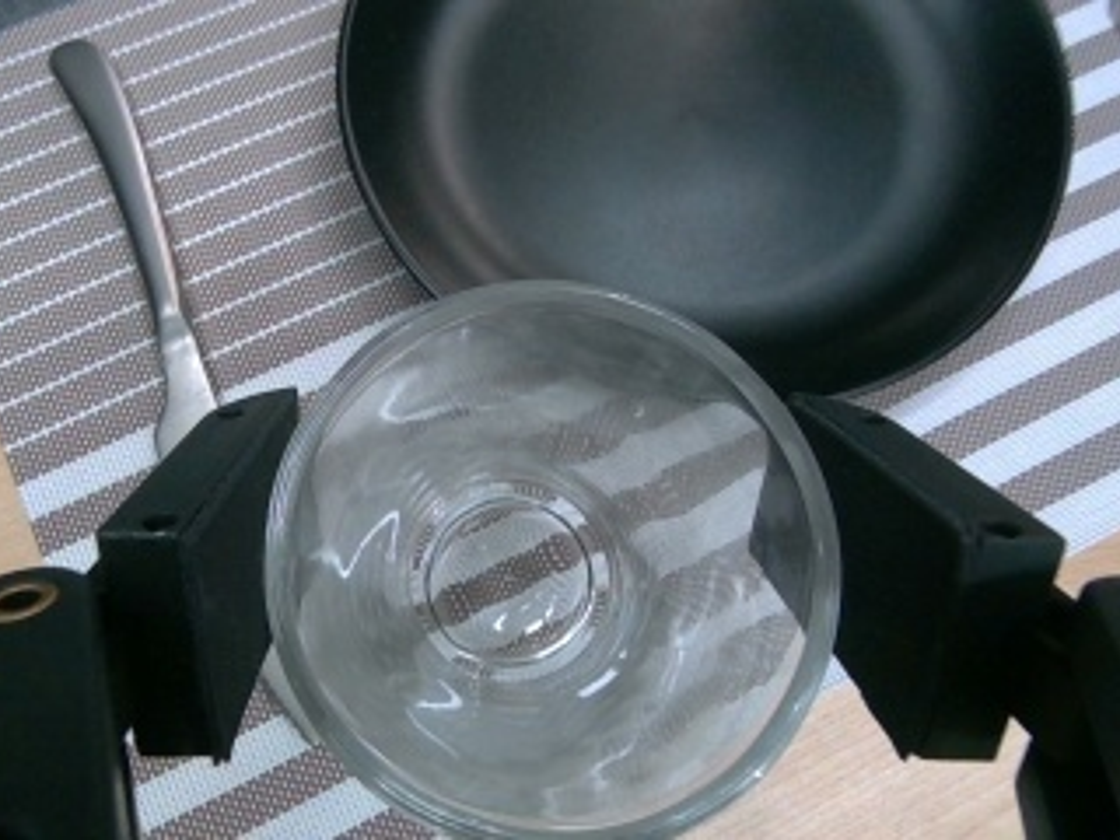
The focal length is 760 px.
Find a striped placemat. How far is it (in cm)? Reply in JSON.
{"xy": [1065, 404], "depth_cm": 22.2}
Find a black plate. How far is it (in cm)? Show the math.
Pixel: (775, 166)
Opposite edges: (369, 196), (1058, 196)
Apparent size = 1058 - 369 = 689 px
Physical size ≈ 19.2 cm
Depth = focal length · physical size / apparent size = 760 · 19.2 / 689 = 21.2 cm
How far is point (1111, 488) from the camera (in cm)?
21.6
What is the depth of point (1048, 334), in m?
0.226
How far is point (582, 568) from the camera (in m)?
0.178
